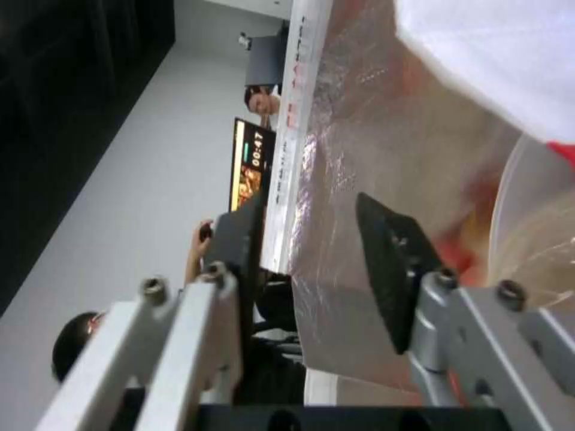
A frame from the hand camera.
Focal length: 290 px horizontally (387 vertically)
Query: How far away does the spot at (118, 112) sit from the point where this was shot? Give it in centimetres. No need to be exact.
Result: The camera is 392 centimetres from the spot at (118, 112).
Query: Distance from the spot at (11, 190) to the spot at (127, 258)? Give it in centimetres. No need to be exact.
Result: Around 110 centimetres.
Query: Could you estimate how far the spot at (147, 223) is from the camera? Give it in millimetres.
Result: It's roughly 3211 millimetres from the lens.
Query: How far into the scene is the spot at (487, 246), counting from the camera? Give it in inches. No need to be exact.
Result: Maybe 14 inches.
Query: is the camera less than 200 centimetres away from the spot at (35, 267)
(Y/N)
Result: N
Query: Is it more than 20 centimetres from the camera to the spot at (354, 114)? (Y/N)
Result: Y
